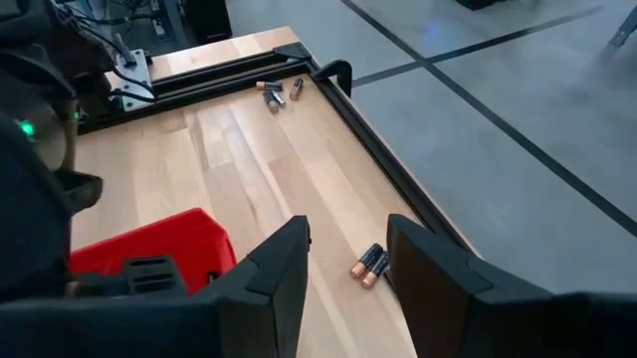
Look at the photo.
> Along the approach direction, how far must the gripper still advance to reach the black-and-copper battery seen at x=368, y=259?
Around 22.2 centimeters
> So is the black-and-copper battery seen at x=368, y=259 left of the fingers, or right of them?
Right
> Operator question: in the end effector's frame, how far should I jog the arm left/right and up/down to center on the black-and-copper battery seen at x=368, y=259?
Right 4.9 centimeters, down 16.4 centimeters
